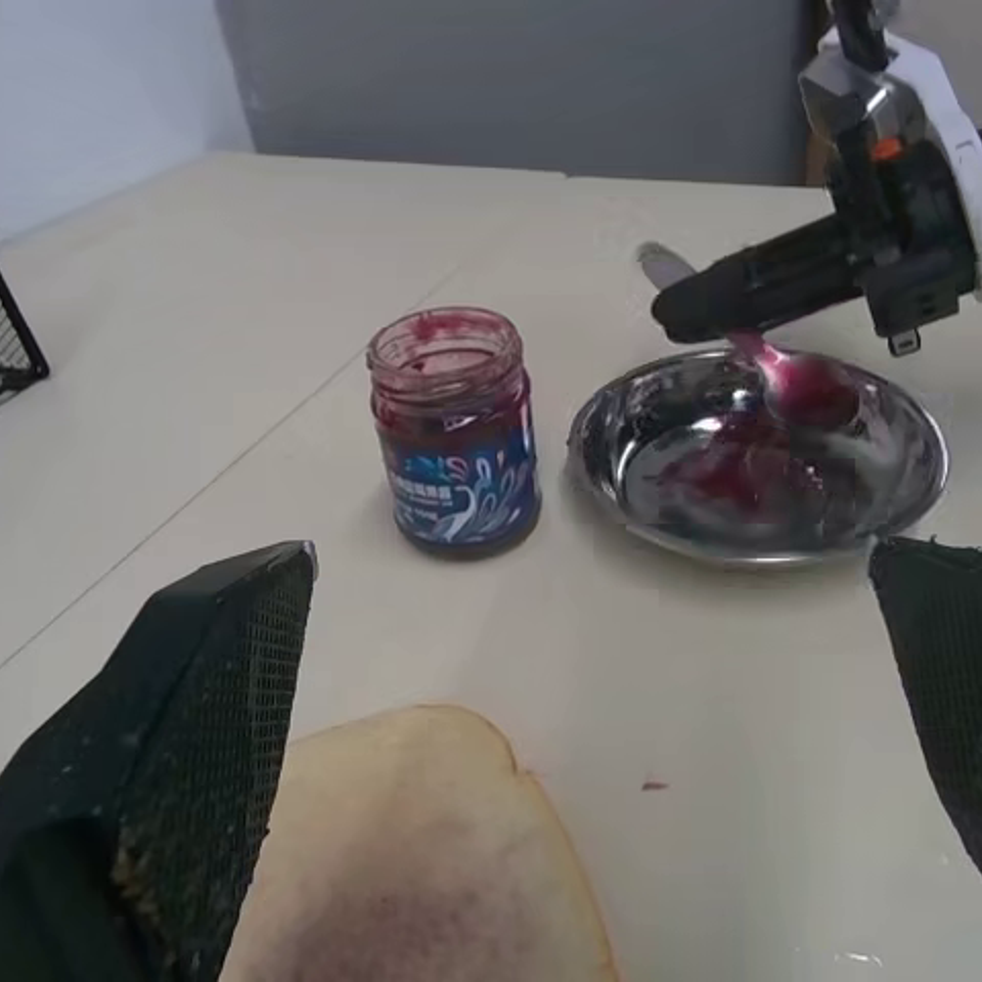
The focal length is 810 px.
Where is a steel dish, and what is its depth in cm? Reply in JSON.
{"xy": [620, 420], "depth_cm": 34.1}
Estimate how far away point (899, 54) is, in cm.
27.4
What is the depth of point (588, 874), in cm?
20.8
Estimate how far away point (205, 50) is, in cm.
78.6
